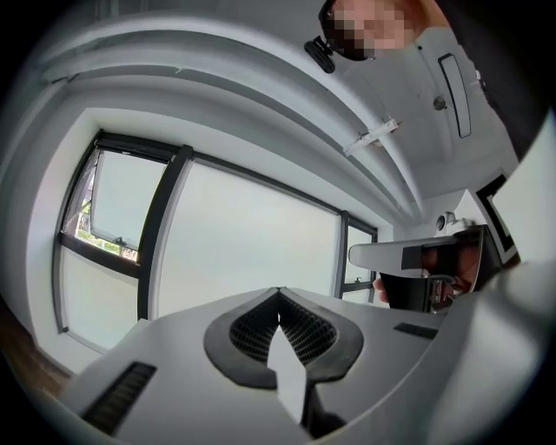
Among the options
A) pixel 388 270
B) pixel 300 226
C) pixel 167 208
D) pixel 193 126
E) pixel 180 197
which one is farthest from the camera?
pixel 300 226

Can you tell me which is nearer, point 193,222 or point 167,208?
point 167,208

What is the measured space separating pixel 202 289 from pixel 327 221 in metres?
1.28

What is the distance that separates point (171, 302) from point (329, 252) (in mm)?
1444

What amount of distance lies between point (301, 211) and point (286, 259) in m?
0.46

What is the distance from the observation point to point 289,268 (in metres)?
1.08

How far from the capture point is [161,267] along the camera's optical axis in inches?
24.81

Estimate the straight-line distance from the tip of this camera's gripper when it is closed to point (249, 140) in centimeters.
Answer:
80.1

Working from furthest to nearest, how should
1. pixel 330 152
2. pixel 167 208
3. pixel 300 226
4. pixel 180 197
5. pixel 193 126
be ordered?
pixel 300 226 > pixel 330 152 > pixel 180 197 > pixel 167 208 > pixel 193 126

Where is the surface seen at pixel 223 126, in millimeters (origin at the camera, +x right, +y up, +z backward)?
(-314, 549, -606)

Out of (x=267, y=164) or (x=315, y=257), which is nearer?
(x=267, y=164)

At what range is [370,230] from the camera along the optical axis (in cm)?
169.3

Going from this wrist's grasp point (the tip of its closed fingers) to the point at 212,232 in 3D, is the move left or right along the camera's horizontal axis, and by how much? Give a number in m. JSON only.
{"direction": "left", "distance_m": 0.460}

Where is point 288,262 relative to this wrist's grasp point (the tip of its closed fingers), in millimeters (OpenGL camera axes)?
(71, -279, -978)

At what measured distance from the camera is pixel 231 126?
24.68 inches

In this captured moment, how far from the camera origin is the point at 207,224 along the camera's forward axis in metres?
0.82

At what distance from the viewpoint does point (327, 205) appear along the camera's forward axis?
1.30 m

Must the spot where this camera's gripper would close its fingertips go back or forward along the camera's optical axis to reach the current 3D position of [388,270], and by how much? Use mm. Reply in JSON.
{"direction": "back", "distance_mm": 21}

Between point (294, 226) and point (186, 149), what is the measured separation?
103.4cm

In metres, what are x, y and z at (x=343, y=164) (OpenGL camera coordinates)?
(0.562, 0.522, -1.030)

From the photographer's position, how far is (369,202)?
1264 millimetres

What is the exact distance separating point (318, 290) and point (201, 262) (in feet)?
3.58

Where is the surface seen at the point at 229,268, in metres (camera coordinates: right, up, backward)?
(-0.346, -0.314, -0.854)

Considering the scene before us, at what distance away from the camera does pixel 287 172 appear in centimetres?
91.5

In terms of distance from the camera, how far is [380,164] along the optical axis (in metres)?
0.88

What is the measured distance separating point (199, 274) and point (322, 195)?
1174mm

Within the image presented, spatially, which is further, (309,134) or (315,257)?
(315,257)
